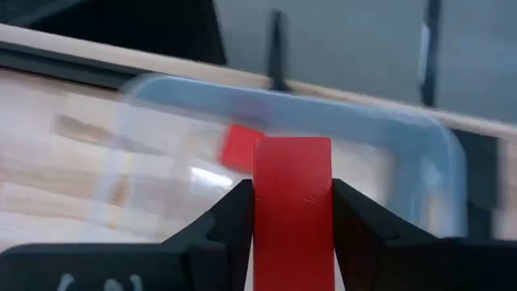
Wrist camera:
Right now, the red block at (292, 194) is 16 mm from the gripper tips.
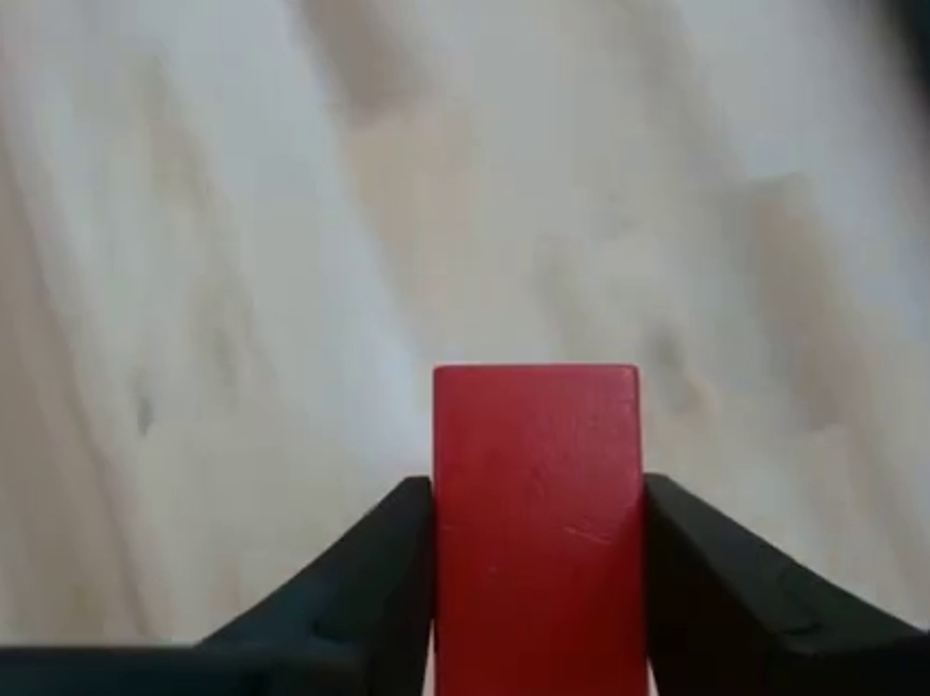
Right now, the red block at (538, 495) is 15 mm from the gripper tips.
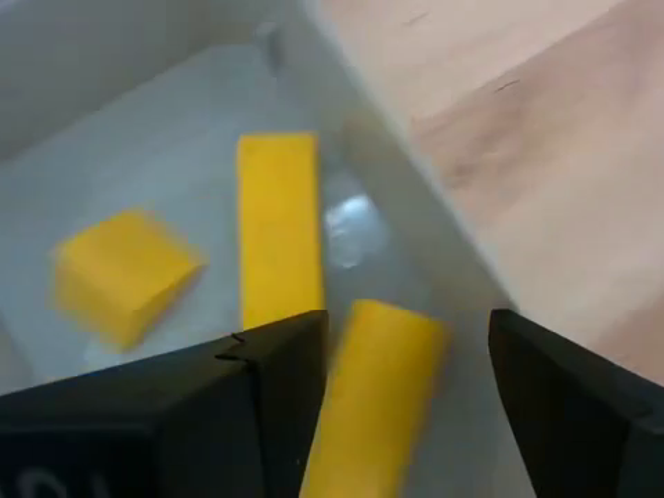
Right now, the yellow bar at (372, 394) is 23 mm from the gripper tips.
